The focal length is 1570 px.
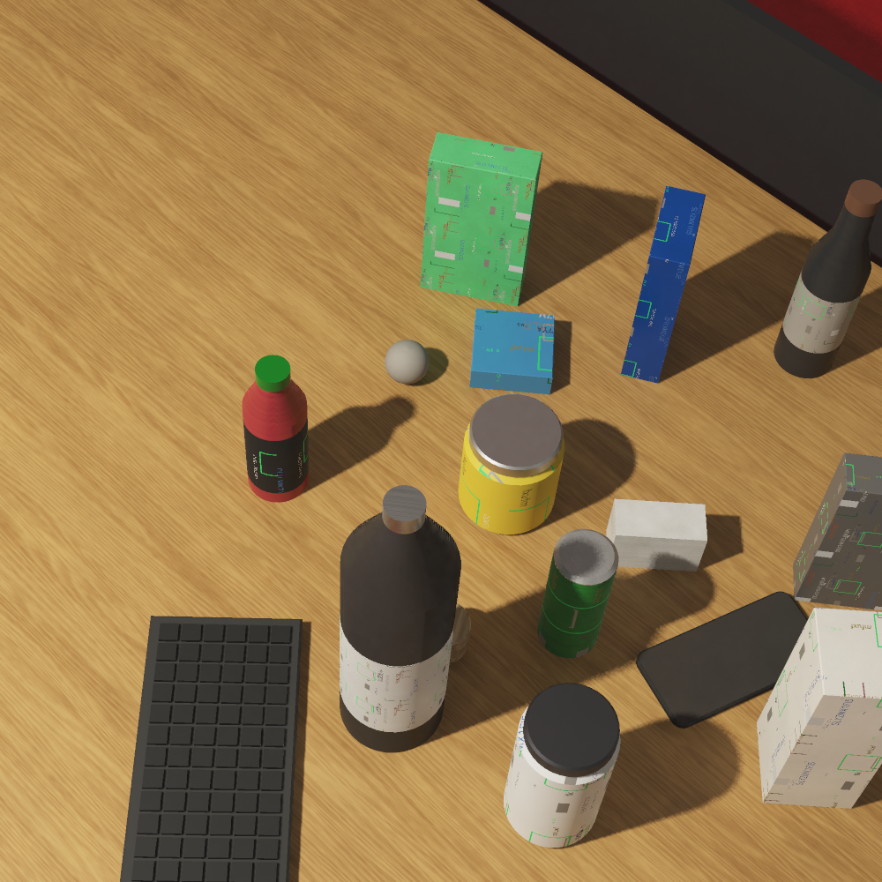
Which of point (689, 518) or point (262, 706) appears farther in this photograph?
point (689, 518)

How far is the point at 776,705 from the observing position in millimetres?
1271

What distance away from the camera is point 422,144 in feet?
5.645

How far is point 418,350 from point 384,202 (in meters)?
0.238

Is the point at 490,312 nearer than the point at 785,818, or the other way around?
the point at 785,818

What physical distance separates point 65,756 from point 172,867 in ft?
0.457

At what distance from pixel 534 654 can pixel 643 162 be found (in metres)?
0.623

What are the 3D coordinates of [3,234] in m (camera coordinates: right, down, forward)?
(-0.448, -0.212, 1.612)

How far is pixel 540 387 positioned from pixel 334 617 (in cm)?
31.6

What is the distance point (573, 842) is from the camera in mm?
1259

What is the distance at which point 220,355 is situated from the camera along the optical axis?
1.536 meters

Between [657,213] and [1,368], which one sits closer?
[1,368]

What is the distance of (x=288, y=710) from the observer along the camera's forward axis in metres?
1.306

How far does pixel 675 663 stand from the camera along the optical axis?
135.7 cm

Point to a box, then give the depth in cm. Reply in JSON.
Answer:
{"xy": [825, 713], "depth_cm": 115.8}

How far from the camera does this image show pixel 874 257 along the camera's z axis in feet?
5.769

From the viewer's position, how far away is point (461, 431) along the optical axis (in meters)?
1.498

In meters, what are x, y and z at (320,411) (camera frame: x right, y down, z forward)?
(-0.115, -0.028, 1.503)
